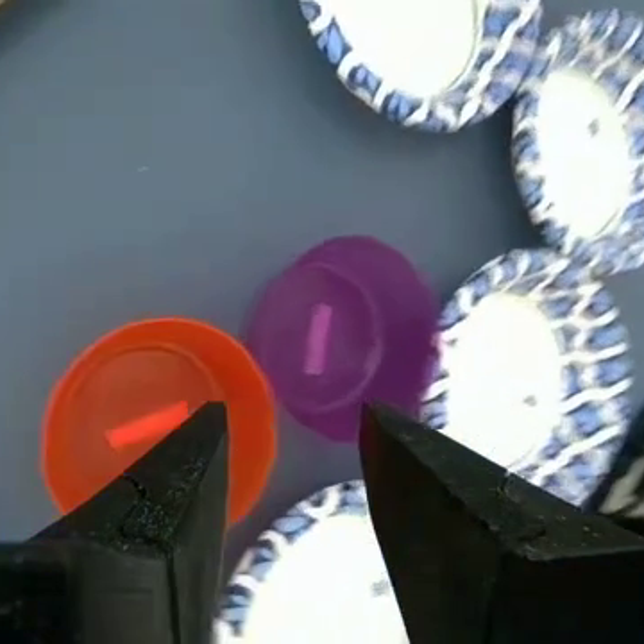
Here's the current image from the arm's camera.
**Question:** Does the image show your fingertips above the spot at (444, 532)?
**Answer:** Yes.

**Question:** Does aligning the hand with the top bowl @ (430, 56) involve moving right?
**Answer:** Yes

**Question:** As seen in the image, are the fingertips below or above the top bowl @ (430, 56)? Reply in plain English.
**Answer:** The fingertips appear below the top bowl @ (430, 56) in the image.

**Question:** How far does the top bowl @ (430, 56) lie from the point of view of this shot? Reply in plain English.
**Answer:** In camera coordinates, the top bowl @ (430, 56) has a depth of 39.5 centimetres.

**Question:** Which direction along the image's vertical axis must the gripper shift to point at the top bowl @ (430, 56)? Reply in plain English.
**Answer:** In my own camera frame, to point at the top bowl @ (430, 56) I have to go up.

